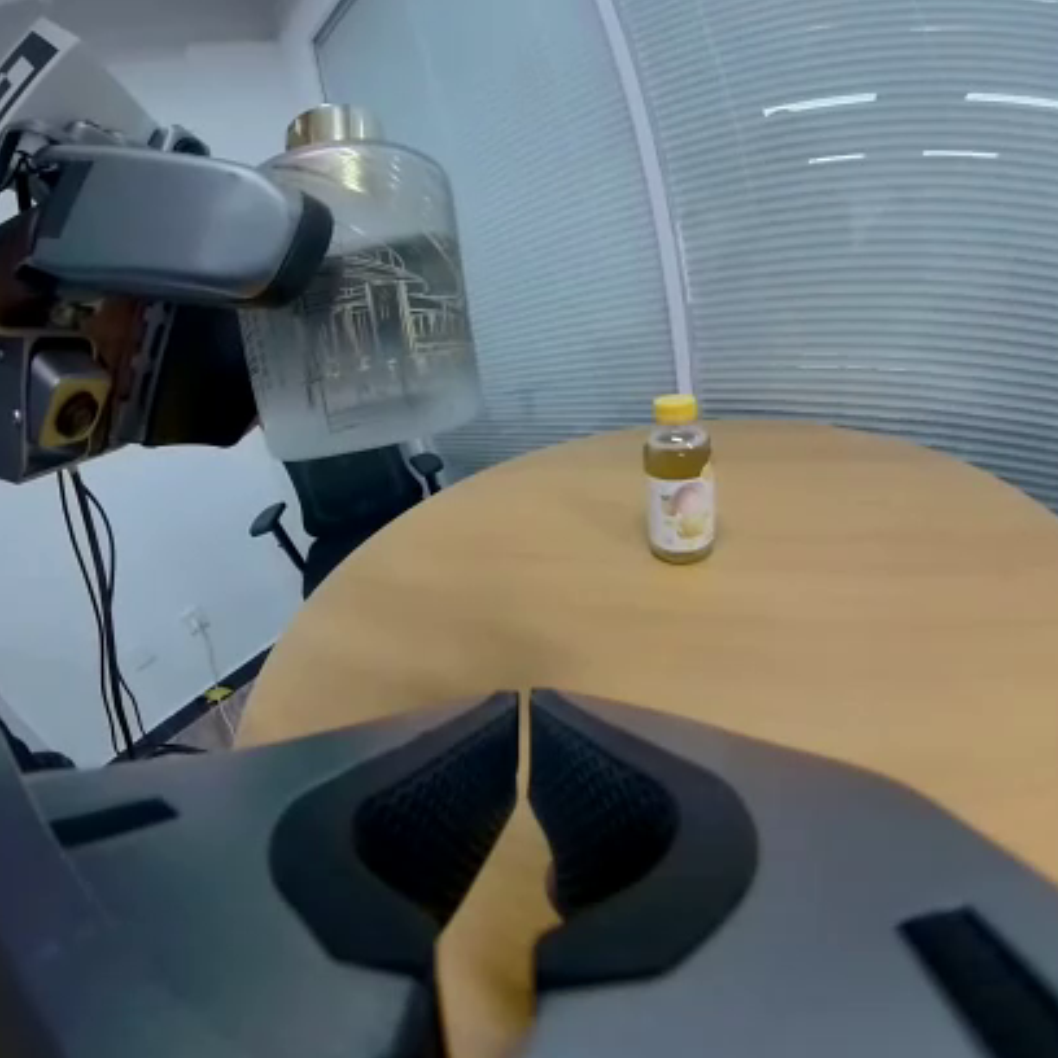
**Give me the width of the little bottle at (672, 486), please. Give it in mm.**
65 mm.

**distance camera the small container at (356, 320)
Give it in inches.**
3.1 in.

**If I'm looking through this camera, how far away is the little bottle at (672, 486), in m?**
0.357 m.

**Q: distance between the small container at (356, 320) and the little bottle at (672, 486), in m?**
0.333 m.

